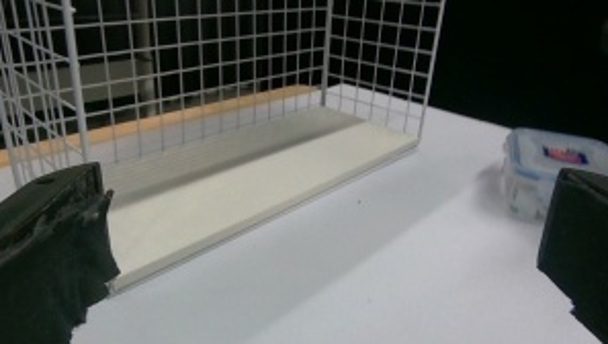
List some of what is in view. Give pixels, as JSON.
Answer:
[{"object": "rack", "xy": [197, 52]}]

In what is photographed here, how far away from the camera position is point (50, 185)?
77 mm

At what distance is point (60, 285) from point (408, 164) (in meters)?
0.462

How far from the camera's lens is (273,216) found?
1.247ft

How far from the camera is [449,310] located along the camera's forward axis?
297 millimetres

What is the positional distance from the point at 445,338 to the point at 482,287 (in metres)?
0.064

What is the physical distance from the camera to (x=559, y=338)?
11.07 inches

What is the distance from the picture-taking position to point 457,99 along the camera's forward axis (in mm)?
862

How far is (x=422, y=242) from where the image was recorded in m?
0.367

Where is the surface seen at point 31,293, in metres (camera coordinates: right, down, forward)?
(-0.041, 0.018, 0.065)

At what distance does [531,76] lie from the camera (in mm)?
772

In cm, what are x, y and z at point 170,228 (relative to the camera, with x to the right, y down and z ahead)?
(-10.1, 4.3, 33.3)

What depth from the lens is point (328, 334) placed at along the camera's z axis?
26.8cm

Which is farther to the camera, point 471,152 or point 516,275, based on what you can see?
point 471,152

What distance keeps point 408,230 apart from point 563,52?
1.778 ft

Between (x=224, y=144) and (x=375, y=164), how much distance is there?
0.546ft

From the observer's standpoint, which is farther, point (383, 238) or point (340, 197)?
point (340, 197)

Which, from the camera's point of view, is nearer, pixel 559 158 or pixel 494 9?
pixel 559 158
